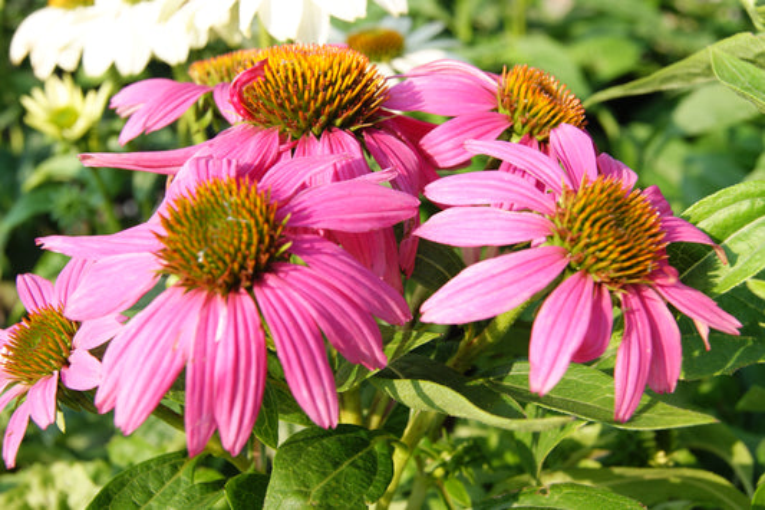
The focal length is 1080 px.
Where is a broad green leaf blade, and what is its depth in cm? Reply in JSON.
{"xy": [597, 400], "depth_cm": 34.1}
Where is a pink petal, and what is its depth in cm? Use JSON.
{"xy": [238, 372], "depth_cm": 30.0}
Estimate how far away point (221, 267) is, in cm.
31.7
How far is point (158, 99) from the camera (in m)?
0.416
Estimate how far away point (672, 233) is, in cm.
35.7
